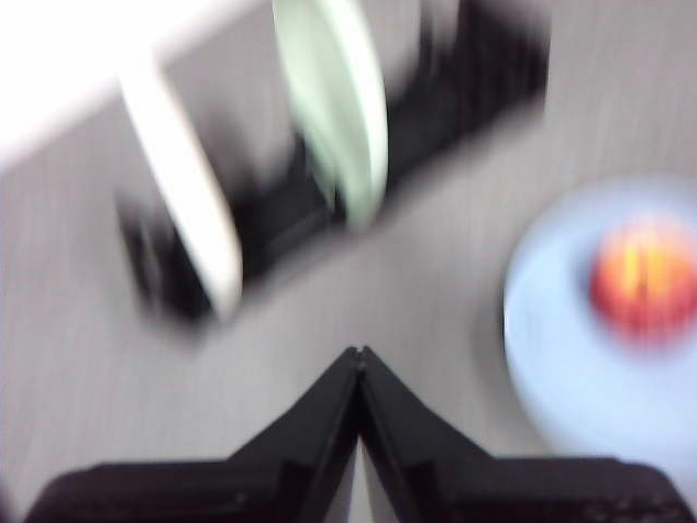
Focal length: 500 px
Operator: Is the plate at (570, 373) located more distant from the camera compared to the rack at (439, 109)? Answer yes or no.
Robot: no
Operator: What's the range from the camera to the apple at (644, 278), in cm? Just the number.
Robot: 34.8
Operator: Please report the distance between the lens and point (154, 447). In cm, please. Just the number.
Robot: 44.3
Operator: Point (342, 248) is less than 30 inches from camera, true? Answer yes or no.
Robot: yes
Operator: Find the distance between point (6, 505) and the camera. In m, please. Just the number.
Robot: 0.461
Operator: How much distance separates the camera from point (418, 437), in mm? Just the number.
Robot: 84
